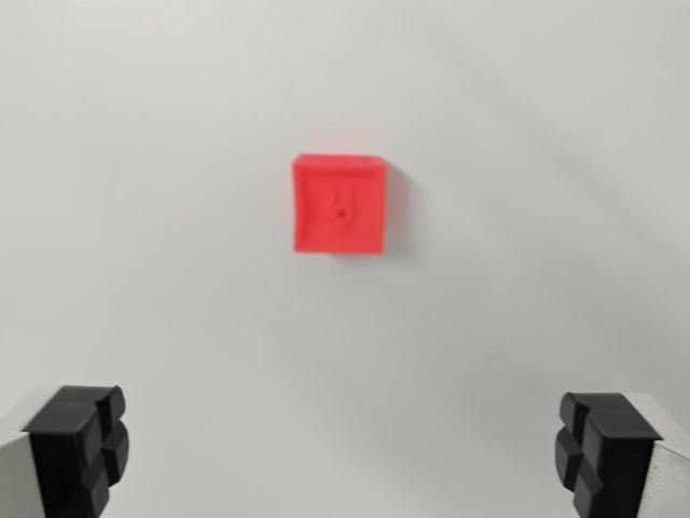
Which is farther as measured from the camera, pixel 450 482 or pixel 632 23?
pixel 450 482

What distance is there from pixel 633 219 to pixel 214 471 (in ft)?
1.155

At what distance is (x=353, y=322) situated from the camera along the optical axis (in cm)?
38.7

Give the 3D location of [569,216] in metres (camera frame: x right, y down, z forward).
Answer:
(0.145, -0.030, 0.368)

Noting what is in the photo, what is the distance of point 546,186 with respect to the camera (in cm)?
36.3

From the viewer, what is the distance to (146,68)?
0.339m

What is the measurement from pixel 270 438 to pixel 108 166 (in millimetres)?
224

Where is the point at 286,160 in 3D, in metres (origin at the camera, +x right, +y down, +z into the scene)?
(-0.044, -0.065, 0.356)

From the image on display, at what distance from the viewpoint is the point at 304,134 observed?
0.351 meters

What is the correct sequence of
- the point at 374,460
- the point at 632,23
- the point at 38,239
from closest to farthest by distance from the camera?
the point at 632,23 < the point at 38,239 < the point at 374,460

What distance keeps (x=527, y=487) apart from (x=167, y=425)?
27.8cm

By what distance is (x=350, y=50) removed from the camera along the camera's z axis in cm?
33.8

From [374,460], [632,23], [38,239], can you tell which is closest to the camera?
[632,23]

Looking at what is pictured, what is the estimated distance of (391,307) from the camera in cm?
38.4

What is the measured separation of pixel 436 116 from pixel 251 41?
0.403ft

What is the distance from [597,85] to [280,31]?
20.0 centimetres

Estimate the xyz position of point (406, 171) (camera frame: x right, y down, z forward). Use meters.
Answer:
(0.035, -0.059, 0.359)

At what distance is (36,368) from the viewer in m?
0.393

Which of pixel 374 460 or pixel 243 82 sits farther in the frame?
pixel 374 460

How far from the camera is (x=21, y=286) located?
0.377 m

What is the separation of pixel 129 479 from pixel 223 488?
7.1cm

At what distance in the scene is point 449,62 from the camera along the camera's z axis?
0.340 metres

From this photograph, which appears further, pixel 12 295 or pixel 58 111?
pixel 12 295
